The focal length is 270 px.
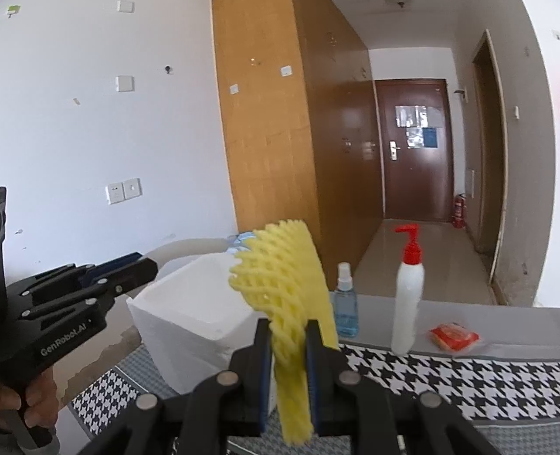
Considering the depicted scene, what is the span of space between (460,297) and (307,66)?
1838 millimetres

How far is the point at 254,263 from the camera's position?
0.428ft

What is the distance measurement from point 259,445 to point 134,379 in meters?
0.25

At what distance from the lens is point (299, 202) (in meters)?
1.49

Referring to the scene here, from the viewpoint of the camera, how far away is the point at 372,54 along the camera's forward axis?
119.56 inches

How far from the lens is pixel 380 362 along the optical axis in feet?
1.10

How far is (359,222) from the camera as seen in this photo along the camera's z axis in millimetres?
2296

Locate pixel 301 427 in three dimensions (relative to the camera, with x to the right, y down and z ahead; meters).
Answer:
(0.009, 0.085, 0.090)

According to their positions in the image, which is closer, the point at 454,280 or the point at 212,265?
the point at 212,265

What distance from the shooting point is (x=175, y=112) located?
4.136ft

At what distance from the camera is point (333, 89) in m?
1.67

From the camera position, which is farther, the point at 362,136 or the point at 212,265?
the point at 362,136

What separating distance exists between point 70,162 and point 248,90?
3.401 ft

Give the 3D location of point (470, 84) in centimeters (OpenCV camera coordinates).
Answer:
(199.0, -161.8, 201.5)

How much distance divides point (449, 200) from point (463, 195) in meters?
0.23

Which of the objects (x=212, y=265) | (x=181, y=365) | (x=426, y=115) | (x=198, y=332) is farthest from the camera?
(x=426, y=115)

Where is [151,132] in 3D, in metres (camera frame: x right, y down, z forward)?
(-0.626, -0.481, 1.147)

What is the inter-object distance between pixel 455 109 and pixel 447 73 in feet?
1.69

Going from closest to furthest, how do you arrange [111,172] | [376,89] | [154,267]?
[154,267], [111,172], [376,89]

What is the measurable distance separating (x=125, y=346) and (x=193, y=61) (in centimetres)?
157.9

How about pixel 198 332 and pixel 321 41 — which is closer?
pixel 198 332

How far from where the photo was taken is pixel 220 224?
5.302 ft

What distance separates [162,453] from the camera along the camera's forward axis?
0.05 meters
